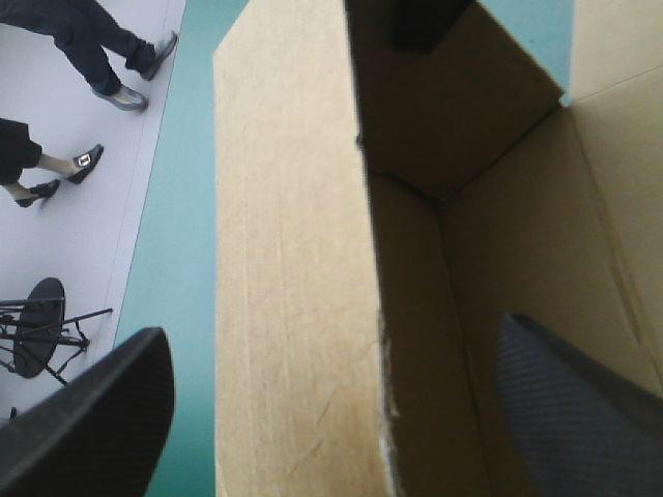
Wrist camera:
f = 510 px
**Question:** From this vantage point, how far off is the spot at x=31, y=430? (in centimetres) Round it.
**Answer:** Roughly 8 centimetres from the viewpoint.

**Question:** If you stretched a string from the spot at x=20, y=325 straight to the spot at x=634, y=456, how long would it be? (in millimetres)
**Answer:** Around 3032 millimetres, point to point.

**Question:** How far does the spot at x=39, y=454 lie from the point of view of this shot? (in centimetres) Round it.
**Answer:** 7 centimetres.

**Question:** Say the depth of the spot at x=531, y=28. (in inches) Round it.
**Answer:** It's roughly 14 inches from the lens.

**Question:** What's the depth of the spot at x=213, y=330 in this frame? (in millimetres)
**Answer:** Roughly 495 millimetres from the viewpoint.

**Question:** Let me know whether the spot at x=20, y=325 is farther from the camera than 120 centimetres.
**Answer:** Yes.

